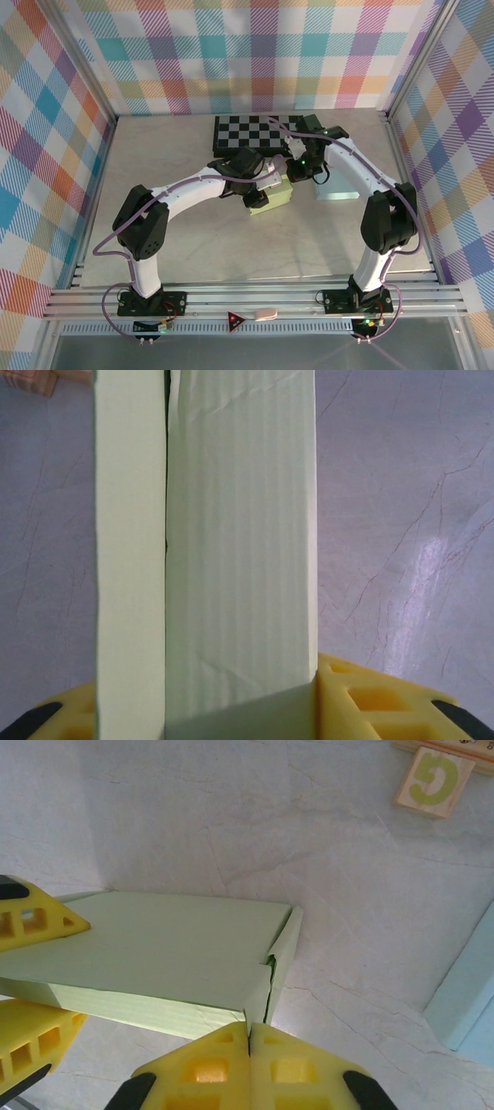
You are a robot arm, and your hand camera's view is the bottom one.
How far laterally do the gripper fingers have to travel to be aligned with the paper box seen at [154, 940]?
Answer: left: 4.3 centimeters
